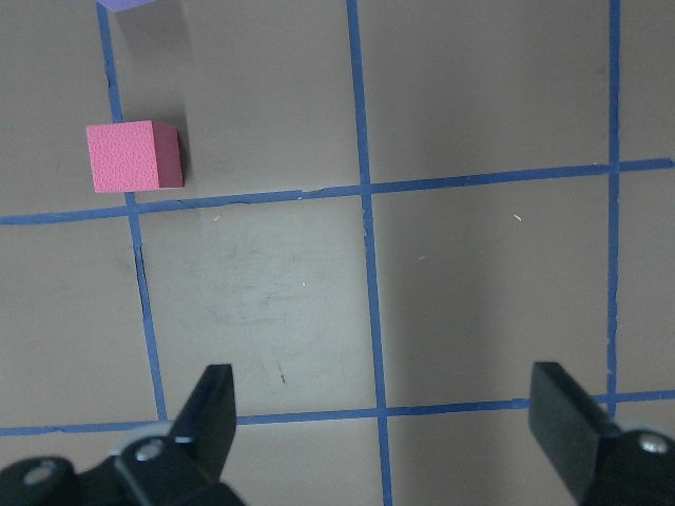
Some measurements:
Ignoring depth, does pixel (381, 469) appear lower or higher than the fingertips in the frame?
lower
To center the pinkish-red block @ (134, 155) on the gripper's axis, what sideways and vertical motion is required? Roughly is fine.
21cm to the left, 6cm up
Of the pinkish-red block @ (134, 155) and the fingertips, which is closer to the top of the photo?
the pinkish-red block @ (134, 155)
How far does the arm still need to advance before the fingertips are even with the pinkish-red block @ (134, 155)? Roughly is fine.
about 30cm
